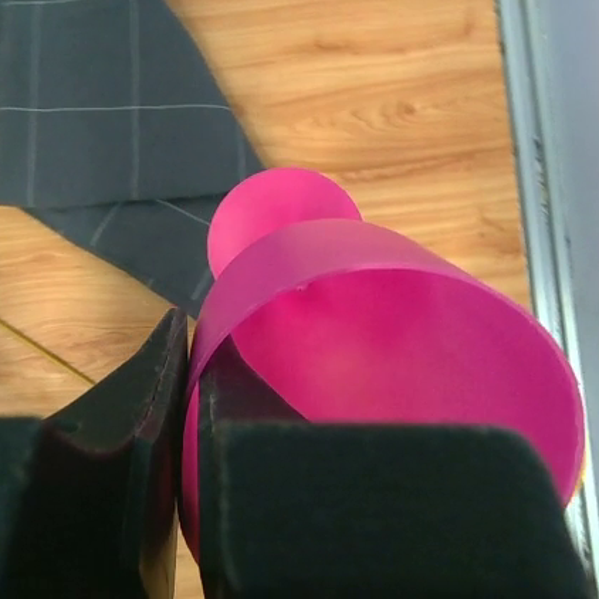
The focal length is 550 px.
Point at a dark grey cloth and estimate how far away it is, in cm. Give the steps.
Position in the image: (117, 145)
Opposite edges: (46, 224), (168, 8)
Apparent span = sqrt((168 - 46)^2 + (224 - 8)^2) = 248 px
Physical span ≈ 20.9 cm
Distance from the camera = focal length * physical span / apparent span = 550 * 20.9 / 248 = 46.4 cm
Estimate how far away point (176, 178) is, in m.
0.45
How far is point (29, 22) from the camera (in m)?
0.47
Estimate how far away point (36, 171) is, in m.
0.45
